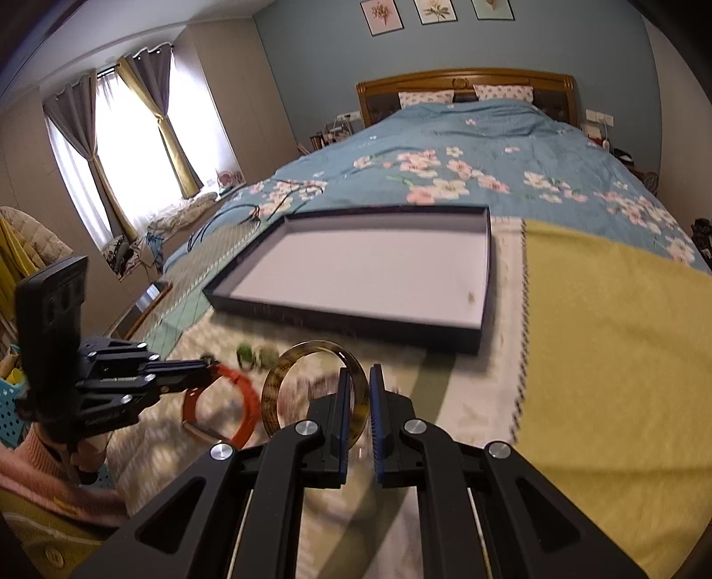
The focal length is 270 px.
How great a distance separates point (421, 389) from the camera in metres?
0.17

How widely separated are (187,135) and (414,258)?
9.122 ft

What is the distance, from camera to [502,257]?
0.25 meters

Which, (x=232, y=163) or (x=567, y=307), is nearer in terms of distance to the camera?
(x=567, y=307)

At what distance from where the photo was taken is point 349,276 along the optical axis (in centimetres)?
28.5

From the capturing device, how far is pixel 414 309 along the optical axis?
0.23 m

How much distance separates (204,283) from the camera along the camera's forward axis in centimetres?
37.1

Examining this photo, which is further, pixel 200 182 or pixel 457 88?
pixel 200 182

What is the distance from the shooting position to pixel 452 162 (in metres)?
0.70

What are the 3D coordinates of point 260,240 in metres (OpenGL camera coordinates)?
(-0.139, 0.097, -0.367)

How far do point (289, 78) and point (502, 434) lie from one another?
125.96 inches

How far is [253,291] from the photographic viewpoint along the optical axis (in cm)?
31.6

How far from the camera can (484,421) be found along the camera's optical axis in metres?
0.14

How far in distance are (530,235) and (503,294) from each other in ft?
0.34

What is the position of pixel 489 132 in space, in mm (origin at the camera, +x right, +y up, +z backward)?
(684, 908, -1080)

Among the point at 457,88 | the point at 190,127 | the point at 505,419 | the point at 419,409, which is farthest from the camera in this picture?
the point at 190,127

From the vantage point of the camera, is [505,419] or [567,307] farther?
[567,307]

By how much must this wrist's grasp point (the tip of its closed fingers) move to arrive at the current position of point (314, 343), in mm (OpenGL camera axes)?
(-24, 18, -13)

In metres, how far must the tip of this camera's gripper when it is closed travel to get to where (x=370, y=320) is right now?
0.07

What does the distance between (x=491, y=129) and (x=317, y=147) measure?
1.66 metres

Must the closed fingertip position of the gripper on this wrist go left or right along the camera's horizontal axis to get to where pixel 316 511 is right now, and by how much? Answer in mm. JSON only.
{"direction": "left", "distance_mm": 26}

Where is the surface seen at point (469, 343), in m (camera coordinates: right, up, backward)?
(0.076, -0.024, -0.173)

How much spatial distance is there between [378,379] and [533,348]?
13.6cm

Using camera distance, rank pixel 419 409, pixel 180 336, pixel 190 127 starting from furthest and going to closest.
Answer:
pixel 190 127
pixel 180 336
pixel 419 409

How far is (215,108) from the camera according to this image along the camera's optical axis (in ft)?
5.59

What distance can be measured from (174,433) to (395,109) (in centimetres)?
239.8

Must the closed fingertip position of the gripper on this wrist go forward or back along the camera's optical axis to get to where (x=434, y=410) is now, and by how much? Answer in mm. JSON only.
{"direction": "forward", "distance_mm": 32}
